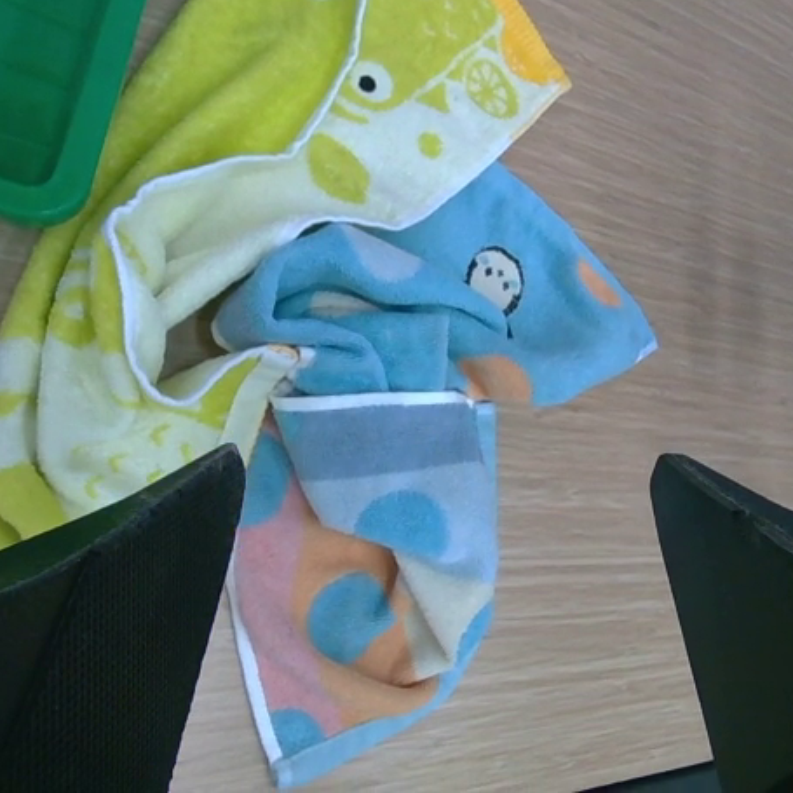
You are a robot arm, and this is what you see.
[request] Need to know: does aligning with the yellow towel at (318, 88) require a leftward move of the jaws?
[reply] yes
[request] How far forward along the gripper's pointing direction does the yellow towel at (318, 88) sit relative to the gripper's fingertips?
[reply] Around 24.3 cm to go.
